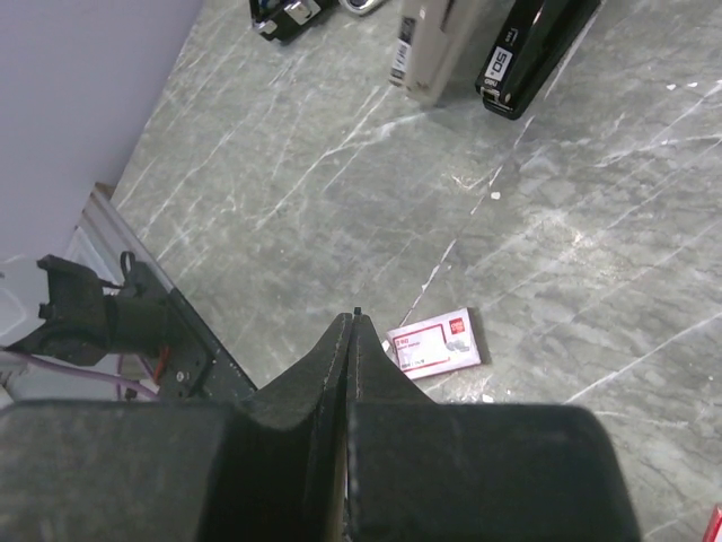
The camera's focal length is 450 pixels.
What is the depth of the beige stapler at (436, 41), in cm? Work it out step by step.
True size ≈ 4.8 cm
Opposite edges: (401, 22), (460, 55)
Size in the image = √((460 − 401)² + (55 − 22)²) = 68 px
Distance from the camera = focal length × true size / size in the image = 450 × 4.8 / 68 = 31.8 cm
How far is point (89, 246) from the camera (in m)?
0.646
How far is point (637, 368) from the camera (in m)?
0.253
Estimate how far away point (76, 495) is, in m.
0.030
